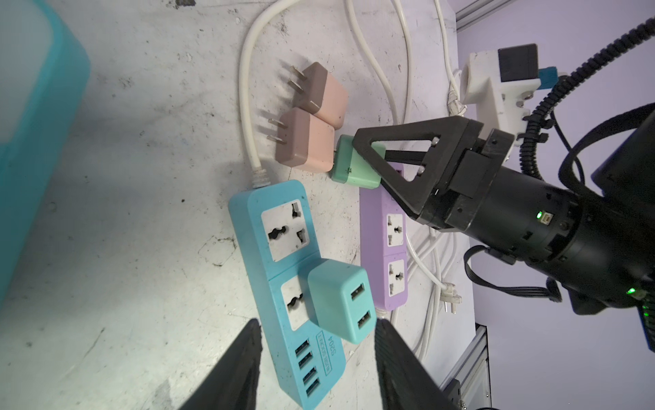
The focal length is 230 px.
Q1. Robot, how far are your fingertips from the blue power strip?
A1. 9.5 centimeters

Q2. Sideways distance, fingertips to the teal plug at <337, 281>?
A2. 1.1 centimeters right

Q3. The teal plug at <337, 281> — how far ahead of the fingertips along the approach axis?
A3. 4.4 centimeters

